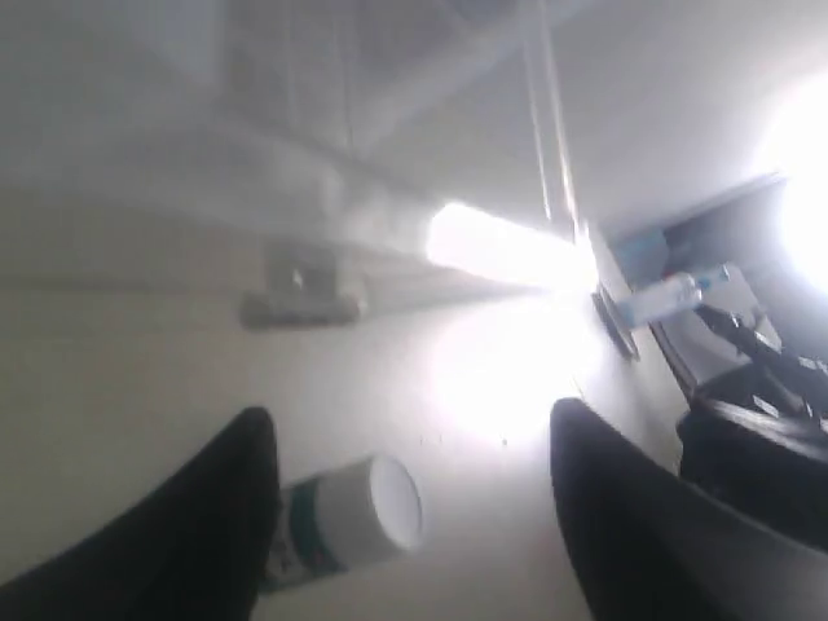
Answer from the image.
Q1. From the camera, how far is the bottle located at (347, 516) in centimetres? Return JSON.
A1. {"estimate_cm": 20.5}

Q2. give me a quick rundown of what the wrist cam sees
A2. It's a hazy, tilted view of a pale surface with strong glare in the middle and at the right edge. Two dark gripper fingers come in from the bottom, with a white and green cylindrical container lying near the left one. Some dark items and a white and blue bottle-like object are off to the right.

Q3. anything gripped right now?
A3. No, the two dark fingers are spread apart and don't appear to be gripping anything.

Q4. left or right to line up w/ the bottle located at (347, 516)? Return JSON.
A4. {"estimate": "left"}

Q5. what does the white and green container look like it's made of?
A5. It looks like plastic, though the image is too blurry to be certain.

